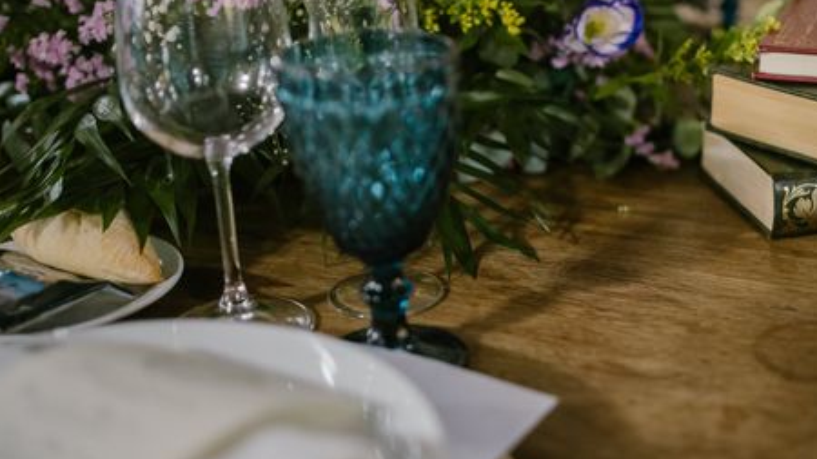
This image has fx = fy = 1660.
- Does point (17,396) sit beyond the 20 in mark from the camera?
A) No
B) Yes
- B)
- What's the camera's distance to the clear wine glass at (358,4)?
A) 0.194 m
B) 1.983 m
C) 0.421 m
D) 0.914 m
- D)
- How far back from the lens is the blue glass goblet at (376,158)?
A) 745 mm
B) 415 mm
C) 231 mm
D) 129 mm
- A)
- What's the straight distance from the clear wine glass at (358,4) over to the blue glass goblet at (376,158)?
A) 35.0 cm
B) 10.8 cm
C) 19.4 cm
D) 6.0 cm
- C)
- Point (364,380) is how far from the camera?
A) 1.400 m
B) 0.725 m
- B)
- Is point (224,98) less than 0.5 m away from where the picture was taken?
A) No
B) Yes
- A)
